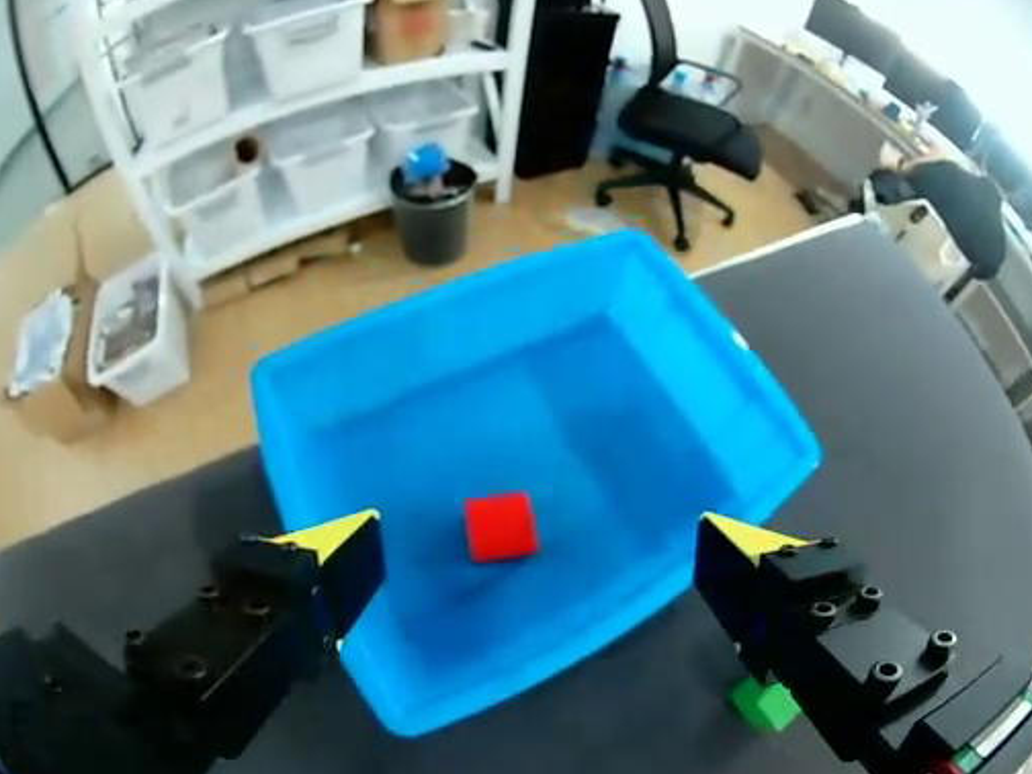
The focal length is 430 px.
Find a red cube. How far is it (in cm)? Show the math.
Location: (502, 523)
Edge pixels: (465, 531), (535, 523)
Size in pixels = sqrt((535 - 465)^2 + (531 - 523)^2) = 70 px
Physical size: about 3.1 cm
Depth = focal length * physical size / size in pixels = 430 * 3.1 / 70 = 19.0 cm
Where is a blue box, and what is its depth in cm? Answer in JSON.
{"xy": [359, 361], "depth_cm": 19.8}
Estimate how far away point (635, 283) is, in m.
0.26
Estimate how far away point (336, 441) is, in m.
0.22
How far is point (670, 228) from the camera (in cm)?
151.4
